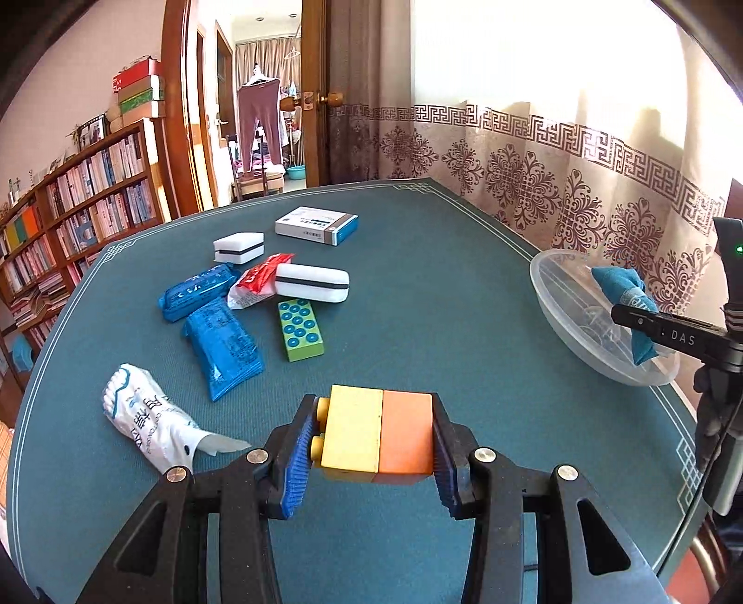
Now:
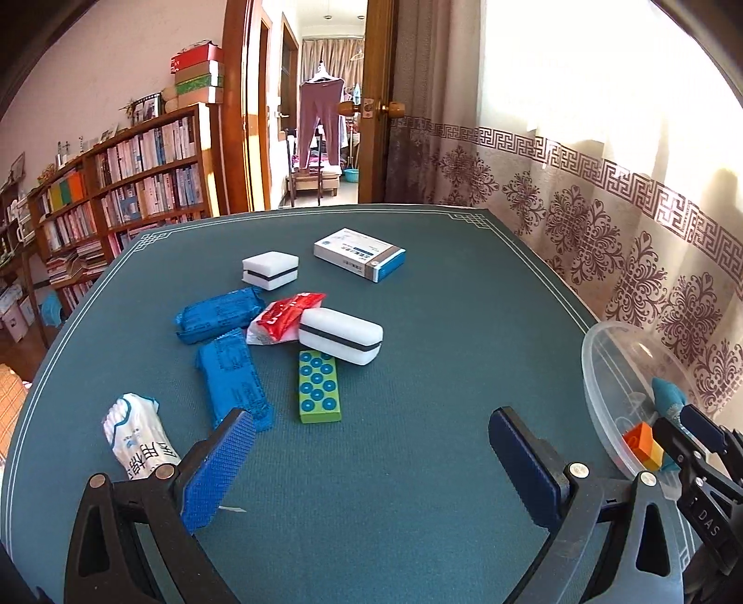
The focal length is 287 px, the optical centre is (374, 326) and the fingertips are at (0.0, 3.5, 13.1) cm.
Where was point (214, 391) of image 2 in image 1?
[206, 345]
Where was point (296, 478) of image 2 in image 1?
[293, 406]
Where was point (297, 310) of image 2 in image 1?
[271, 267]
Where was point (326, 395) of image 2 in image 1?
[308, 332]
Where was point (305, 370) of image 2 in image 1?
[285, 316]
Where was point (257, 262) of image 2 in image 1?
[227, 241]
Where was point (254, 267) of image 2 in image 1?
[225, 246]
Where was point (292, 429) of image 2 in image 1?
[282, 366]
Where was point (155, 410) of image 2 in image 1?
[152, 376]
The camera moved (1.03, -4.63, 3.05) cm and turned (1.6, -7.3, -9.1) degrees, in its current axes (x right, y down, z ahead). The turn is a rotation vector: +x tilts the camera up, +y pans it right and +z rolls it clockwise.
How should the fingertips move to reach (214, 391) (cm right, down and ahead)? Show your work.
Same point in image 1: (206, 345)
Lens distortion: too large to triangulate
Depth by eye ≈ 18.3 cm
Right of the camera ≈ -11.7 cm
Down from the camera ≈ 4.7 cm
From the fingertips = (right, down, depth) − fingertips = (-11.7, 4.7, 18.3) − (0.0, 3.5, 13.1) = (-11.7, 1.2, 5.2) cm
If I closed now, would that point be between the fingertips? no
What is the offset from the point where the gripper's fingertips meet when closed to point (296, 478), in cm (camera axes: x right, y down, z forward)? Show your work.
Same point in image 1: (293, 406)
Lens distortion: too large to triangulate
Depth by eye ≈ 16.5 cm
Right of the camera ≈ -5.1 cm
Down from the camera ≈ 10.0 cm
From the fingertips = (right, down, depth) − fingertips = (-5.1, 10.0, 16.5) − (0.0, 3.5, 13.1) = (-5.1, 6.5, 3.4) cm
If I closed now, would that point be between the fingertips? no
